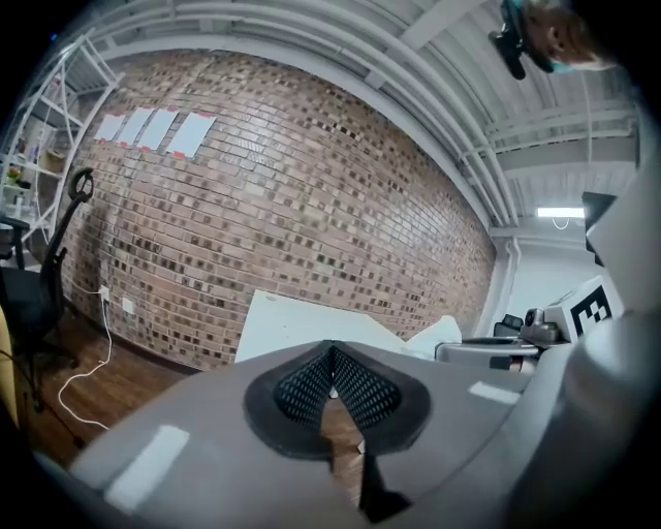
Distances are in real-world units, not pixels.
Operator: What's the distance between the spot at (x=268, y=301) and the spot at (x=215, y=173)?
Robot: 758mm
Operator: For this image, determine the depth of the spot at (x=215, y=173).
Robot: 667mm
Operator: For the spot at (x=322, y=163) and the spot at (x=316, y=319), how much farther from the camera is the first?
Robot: 151mm
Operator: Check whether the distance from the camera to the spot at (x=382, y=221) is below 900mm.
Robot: no
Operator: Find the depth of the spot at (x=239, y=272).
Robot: 787mm
